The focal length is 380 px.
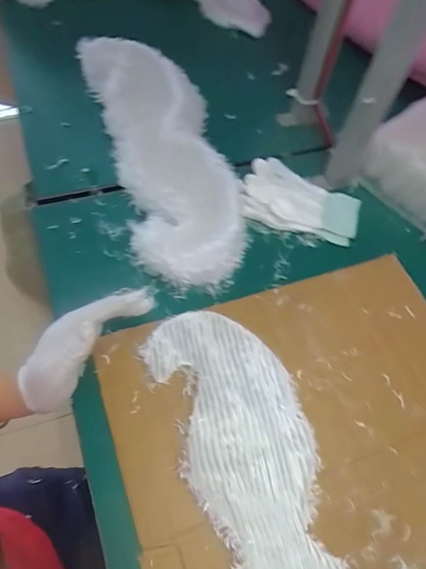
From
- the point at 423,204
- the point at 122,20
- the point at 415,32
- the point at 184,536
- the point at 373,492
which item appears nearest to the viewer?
the point at 184,536

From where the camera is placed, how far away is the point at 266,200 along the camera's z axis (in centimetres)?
51.9

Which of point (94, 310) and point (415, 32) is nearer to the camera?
point (94, 310)

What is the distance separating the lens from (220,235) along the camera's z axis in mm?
457

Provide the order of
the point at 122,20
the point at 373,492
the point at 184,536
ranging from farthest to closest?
the point at 122,20
the point at 373,492
the point at 184,536

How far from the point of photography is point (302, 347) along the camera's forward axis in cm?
43.5

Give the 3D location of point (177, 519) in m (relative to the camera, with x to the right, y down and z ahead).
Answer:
(-0.034, 0.218, 0.328)

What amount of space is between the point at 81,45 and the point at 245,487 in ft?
2.106

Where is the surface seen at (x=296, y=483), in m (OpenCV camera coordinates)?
(0.079, 0.190, 0.349)

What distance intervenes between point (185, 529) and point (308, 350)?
22.6 cm

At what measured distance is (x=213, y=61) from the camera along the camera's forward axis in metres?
0.784

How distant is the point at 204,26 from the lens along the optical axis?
0.790m

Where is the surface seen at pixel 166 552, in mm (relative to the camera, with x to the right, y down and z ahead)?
(-41, 239, 313)

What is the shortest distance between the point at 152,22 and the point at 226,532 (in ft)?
2.965

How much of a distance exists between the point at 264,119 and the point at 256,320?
1.209ft

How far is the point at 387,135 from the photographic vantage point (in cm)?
55.2

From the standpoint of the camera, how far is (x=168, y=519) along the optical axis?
0.327 m

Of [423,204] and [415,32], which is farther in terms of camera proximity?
[423,204]

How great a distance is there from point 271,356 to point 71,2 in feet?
2.588

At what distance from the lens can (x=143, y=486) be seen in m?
0.339

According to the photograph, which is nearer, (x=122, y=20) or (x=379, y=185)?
(x=379, y=185)

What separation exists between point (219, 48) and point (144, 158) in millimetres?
411

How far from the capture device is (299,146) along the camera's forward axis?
64.9 cm
